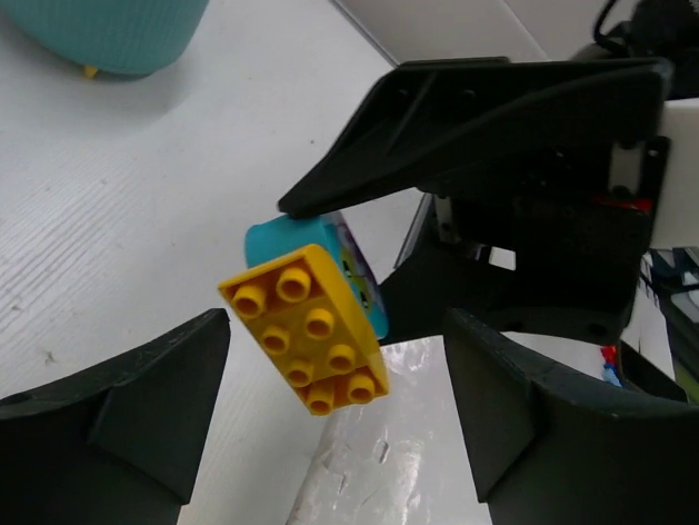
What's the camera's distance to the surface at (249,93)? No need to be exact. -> 0.44 metres or so.
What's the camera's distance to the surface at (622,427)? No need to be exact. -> 0.05 metres or so.
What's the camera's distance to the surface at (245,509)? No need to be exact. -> 0.28 metres or so.
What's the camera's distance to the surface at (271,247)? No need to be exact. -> 0.15 metres or so.
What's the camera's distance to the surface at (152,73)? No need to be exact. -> 0.37 metres or so.
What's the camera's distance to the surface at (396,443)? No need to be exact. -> 0.37 metres or so.
